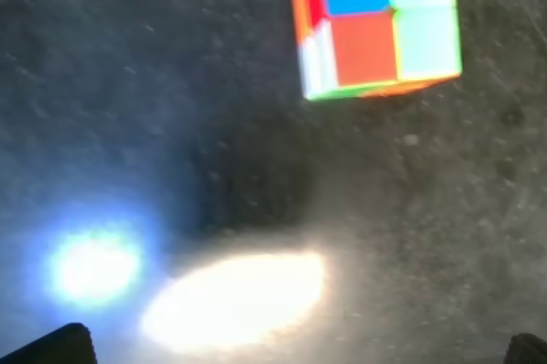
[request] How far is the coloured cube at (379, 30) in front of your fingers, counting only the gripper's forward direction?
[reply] 9 cm
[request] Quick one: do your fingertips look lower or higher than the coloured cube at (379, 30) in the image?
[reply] Lower
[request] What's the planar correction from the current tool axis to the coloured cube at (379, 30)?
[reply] Right: 3 cm, then up: 6 cm
